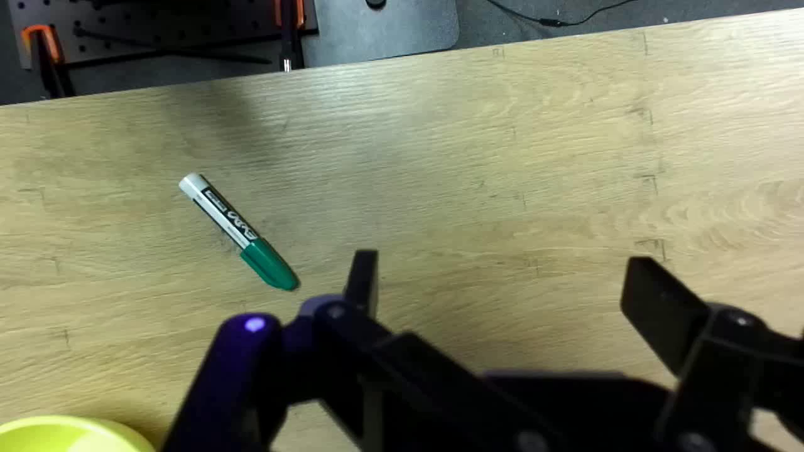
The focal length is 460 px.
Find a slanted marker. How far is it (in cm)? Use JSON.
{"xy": [240, 232], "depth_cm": 38.4}
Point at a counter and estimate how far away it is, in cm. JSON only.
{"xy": [472, 157], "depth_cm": 41.2}
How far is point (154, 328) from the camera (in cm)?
40.6
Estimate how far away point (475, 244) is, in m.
0.42
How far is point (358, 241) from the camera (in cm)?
41.1
